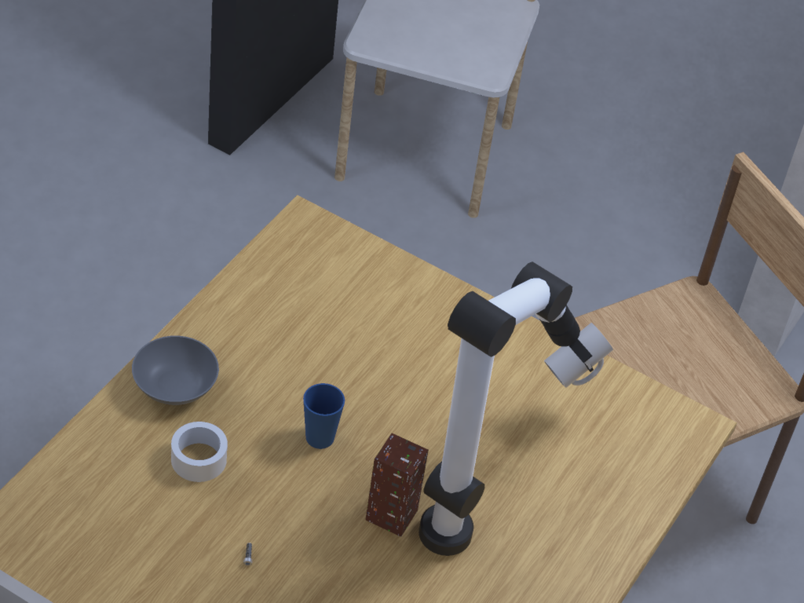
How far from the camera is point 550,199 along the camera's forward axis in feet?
16.79

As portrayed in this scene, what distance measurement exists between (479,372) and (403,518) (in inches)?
17.76

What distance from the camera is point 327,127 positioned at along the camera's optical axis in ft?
17.14

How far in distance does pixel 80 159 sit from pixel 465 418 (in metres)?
2.29

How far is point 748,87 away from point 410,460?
8.770ft

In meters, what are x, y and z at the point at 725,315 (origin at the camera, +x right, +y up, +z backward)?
(0.737, -0.031, -4.250)

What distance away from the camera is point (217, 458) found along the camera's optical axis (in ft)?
11.01

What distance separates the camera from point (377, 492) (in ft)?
10.77

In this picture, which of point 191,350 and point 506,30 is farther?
point 506,30

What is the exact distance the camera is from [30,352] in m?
4.57

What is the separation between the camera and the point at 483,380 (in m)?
2.98

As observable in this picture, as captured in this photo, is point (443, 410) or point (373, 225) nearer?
point (443, 410)

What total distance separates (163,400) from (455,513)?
60.0 centimetres

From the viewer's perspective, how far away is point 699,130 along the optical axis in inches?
211.52

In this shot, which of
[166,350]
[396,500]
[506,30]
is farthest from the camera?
[506,30]

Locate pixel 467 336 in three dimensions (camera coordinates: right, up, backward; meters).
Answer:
(0.102, -0.054, -2.889)

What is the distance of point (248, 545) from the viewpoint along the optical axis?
10.756ft
